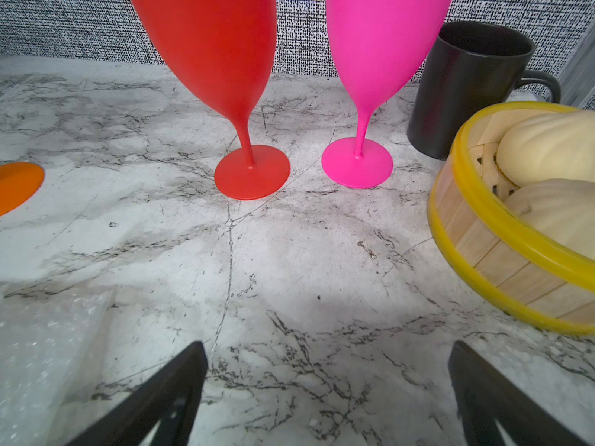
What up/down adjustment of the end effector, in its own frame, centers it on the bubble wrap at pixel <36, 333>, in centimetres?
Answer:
5 centimetres down
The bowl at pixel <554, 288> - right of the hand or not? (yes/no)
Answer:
yes
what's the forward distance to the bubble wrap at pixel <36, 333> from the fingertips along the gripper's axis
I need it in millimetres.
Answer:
around 50 millimetres
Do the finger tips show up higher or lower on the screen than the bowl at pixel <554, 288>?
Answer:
lower
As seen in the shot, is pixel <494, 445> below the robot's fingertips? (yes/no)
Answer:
yes
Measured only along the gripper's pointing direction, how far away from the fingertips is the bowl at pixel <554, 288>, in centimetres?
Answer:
around 5 centimetres
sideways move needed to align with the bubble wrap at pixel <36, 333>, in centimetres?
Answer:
19 centimetres to the left
